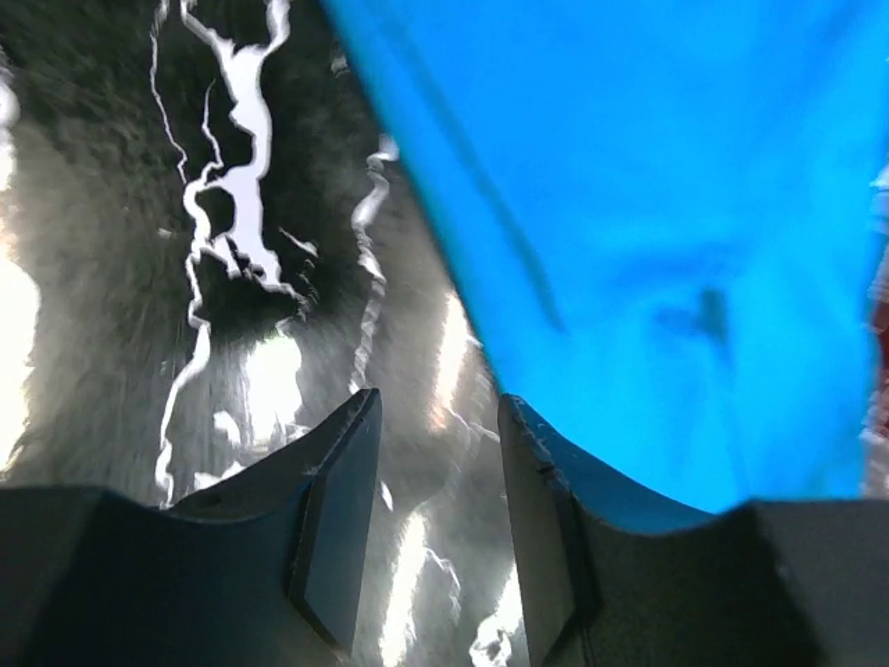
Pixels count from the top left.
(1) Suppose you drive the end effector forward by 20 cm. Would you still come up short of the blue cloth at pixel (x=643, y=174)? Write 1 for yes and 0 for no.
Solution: 0
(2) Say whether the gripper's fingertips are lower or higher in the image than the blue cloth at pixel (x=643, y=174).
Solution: lower
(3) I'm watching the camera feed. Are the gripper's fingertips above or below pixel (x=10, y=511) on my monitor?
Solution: above
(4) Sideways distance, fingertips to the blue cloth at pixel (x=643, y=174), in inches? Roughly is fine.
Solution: right 3
